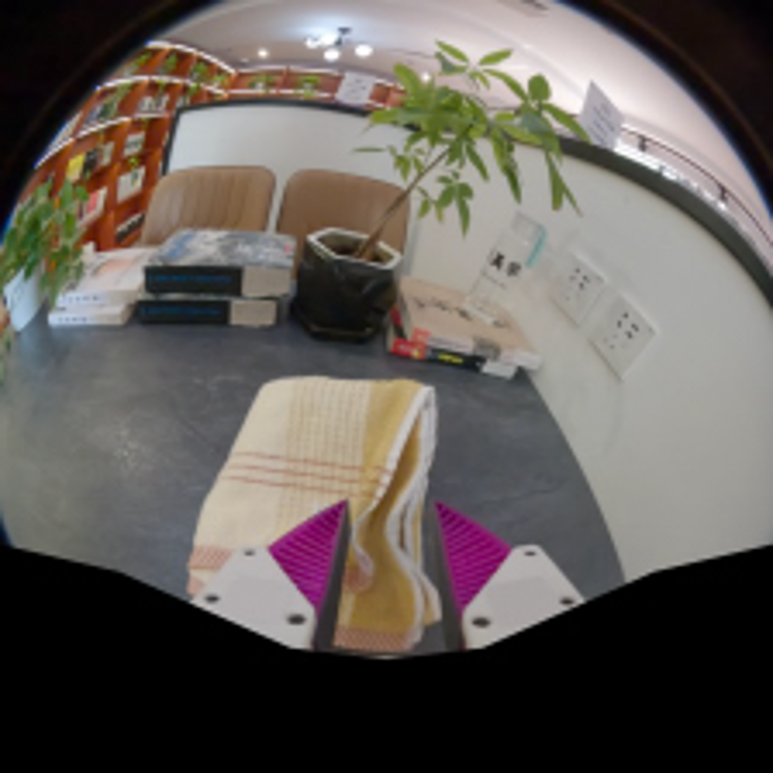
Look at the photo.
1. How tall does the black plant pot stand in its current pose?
Its top is 11.3 cm up.
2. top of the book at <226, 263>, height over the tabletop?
Its top is 8.6 cm up.
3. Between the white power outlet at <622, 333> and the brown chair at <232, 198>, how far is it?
Roughly 92.7 cm.
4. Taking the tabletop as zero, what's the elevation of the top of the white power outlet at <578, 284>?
It reaches 21.3 cm.
